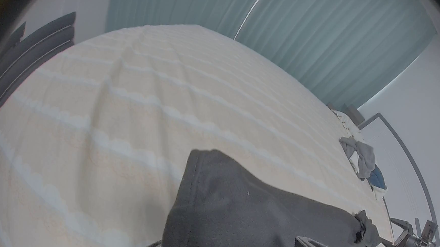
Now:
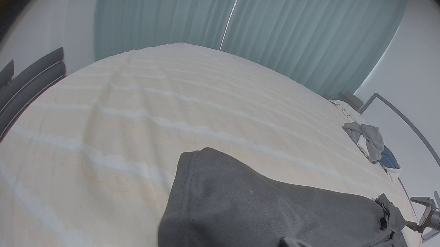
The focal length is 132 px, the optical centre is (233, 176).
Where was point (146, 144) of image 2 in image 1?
[156, 133]
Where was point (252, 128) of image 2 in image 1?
[255, 130]
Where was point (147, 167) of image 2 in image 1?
[157, 157]
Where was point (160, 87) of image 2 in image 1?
[173, 73]
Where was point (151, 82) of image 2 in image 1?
[163, 65]
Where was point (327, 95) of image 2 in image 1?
[331, 105]
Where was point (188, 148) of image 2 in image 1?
[196, 143]
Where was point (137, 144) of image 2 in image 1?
[148, 132]
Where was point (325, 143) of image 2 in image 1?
[319, 154]
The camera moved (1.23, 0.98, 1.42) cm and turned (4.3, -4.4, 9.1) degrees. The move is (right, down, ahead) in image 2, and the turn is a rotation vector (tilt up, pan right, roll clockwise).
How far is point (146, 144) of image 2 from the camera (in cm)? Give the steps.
In image 1: (156, 133)
Lens distortion: too large to triangulate
Depth by eye: about 11.9 cm
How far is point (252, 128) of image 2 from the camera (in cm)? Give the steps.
In image 1: (255, 130)
Lens distortion: small
Without the rotation = (255, 130) rotated by (-4.3, 4.4, -9.1) degrees = (258, 137)
Shift in y = 137 - 128 = 9 px, too small to triangulate
Depth by eye: about 19.7 cm
